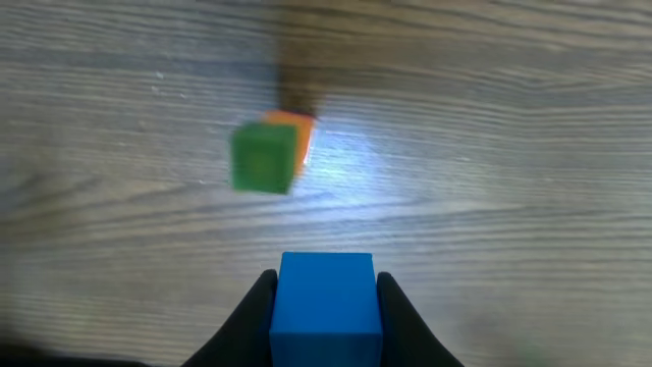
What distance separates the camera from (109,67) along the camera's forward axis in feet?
0.755

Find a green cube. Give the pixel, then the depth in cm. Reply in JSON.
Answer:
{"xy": [263, 158], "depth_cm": 14.1}

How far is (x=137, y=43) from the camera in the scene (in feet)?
0.735

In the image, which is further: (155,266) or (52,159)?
(155,266)

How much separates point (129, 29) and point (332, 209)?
0.618 feet

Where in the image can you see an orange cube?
[305, 134]

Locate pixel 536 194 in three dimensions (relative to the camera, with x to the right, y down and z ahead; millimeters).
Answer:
(160, 5, 251)

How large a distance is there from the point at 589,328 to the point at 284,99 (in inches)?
13.07

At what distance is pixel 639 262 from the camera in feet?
0.885

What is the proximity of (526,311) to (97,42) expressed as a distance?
39.8 cm

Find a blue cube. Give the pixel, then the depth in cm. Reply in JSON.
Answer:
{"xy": [326, 291], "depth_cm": 8.4}

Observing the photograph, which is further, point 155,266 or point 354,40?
point 155,266

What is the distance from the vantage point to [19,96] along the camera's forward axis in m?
0.240

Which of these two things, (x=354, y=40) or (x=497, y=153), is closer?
(x=354, y=40)

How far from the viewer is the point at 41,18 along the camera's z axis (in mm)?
222

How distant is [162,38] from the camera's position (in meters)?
0.222

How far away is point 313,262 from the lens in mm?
91

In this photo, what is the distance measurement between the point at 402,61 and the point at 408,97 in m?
0.024

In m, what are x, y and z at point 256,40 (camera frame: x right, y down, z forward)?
(-0.045, -0.097, 0.221)

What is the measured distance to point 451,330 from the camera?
304 mm
